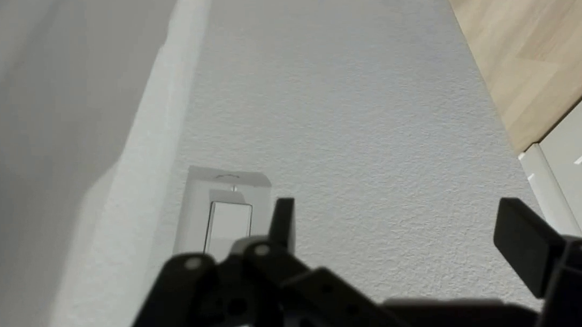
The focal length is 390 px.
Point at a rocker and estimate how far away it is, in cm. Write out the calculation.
Location: (231, 219)
Edges: (207, 229), (249, 233)
Size in pixels = sqrt((249 - 207)**2 + (233 - 229)**2) = 42 px
Real size ~ 3.3 cm
Depth = focal length * real size / size in pixels = 390 * 3.3 / 42 = 30.6 cm
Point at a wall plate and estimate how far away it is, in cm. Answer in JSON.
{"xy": [194, 213], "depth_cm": 31.6}
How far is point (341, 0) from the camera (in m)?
0.561
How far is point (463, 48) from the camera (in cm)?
55.4
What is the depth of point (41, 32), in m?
0.358
